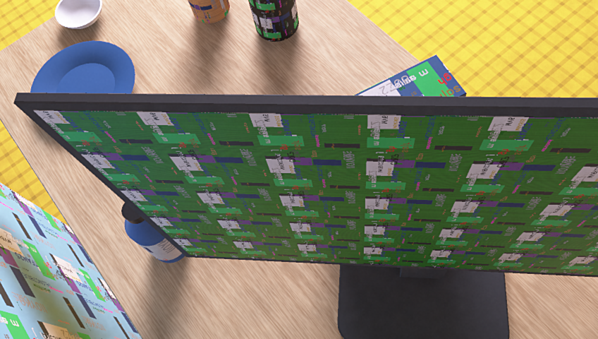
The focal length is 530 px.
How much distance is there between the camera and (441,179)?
38.8cm

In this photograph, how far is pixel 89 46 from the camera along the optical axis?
36.87 inches

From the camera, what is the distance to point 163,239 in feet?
2.27

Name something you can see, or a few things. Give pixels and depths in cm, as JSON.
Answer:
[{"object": "bowl", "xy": [77, 13], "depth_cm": 98.5}]

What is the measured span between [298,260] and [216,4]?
495mm

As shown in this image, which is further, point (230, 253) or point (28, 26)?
point (28, 26)

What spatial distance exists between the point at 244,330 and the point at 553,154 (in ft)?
1.65

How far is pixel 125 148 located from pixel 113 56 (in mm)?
606

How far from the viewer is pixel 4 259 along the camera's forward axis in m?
0.92

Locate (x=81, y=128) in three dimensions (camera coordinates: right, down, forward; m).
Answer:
(-0.147, -0.028, 0.357)

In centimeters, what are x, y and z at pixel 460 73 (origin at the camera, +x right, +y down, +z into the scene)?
(55.1, -32.6, 180.1)

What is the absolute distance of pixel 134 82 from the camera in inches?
35.12

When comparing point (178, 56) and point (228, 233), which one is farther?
point (178, 56)

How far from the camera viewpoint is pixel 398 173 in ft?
1.26

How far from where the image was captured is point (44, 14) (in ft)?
6.93

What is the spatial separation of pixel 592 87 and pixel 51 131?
1.79 metres

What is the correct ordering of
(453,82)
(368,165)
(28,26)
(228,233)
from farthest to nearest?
(28,26), (453,82), (228,233), (368,165)

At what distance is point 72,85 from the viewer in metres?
0.92
